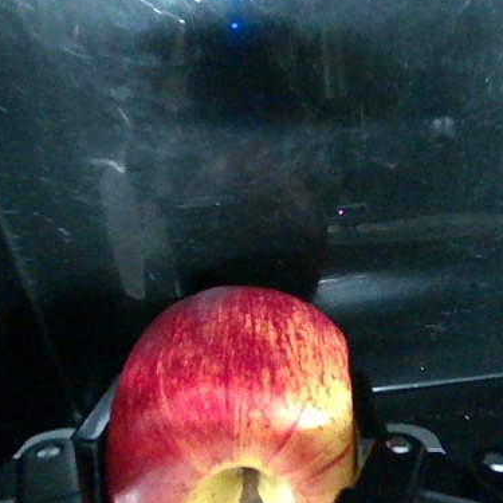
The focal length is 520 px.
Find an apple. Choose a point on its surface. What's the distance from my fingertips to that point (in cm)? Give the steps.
Where the fingertips would meet: at (241, 396), depth ≈ 16.4 cm
Apple: at (232, 403), depth ≈ 12.4 cm
Forward = object depth - fingertip depth = 12.4 - 16.4 = -4.0 cm
Right of the fingertips ≈ 0.1 cm
Down from the fingertips ≈ -1.4 cm
Distance = sqrt(forward^2 + right^2 + down^2) = sqrt((-4.0)^2 + 0.1^2 + (-1.4)^2) = 4.2 cm
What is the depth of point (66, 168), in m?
0.165
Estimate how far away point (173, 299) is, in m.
0.188
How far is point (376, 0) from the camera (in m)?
0.149
